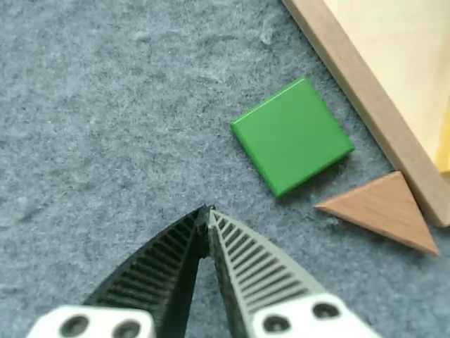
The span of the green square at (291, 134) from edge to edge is 35mm.
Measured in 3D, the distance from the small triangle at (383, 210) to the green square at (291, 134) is 44mm.
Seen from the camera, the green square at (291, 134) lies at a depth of 122mm.
